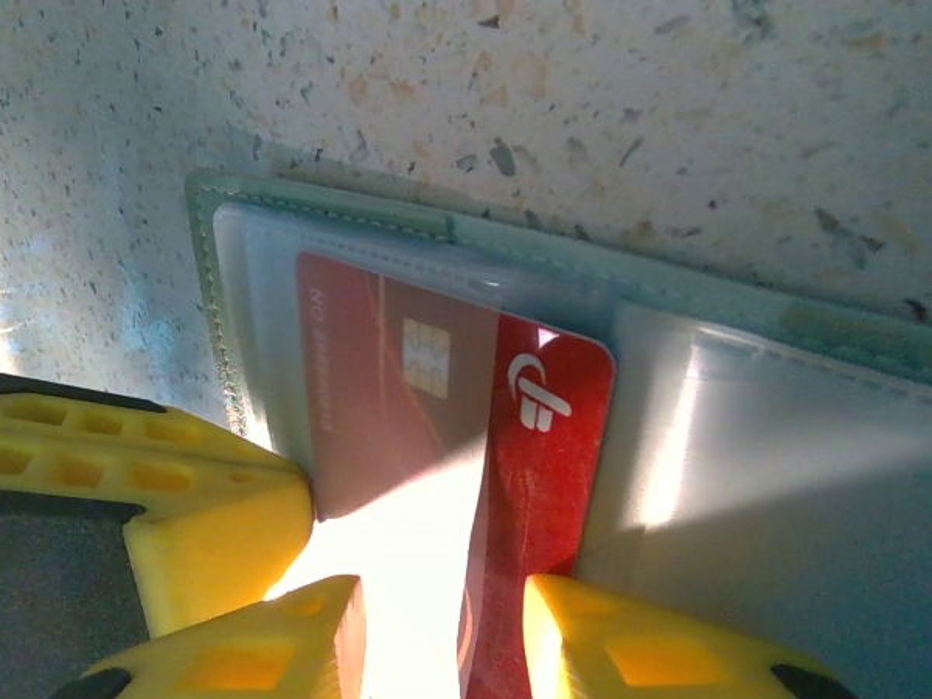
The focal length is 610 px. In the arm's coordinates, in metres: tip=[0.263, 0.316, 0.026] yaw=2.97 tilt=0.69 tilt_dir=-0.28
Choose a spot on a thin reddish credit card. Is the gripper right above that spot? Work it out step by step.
Thin reddish credit card: at (420, 373)
Where the gripper would land: (488, 567)
Error right in the picture ≈ -0.014 m
Error up in the picture ≈ 0.032 m
Picture right, in the arm's axes = (cos(yaw), sin(yaw)) = (cos(2.97), sin(2.97)) = (-0.985, 0.171)
Picture up, in the arm's axes = (-sin(yaw), cos(yaw)) = (-0.171, -0.985)
Move = error right * picture right + error up * picture up = -0.014 * (-0.985, 0.171) + 0.032 * (-0.171, -0.985) = (0.008, -0.034) m
New position = tip + move = (0.263, 0.316) + (0.008, -0.034) = (0.271, 0.282) m
Length of the move = sqrt(0.008^2 + (-0.034)^2) = 0.035 m
Lined up (within 0.02 m)? 0.035 >= 0.02, so no
